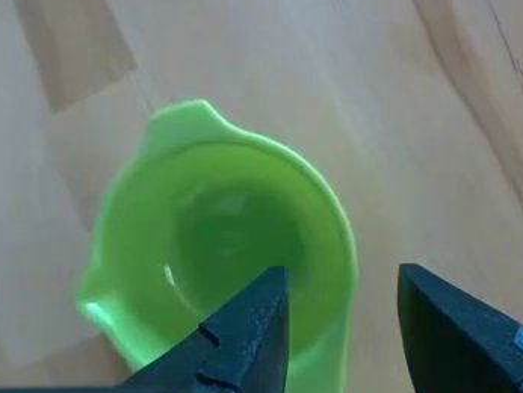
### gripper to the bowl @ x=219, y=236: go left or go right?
Left.

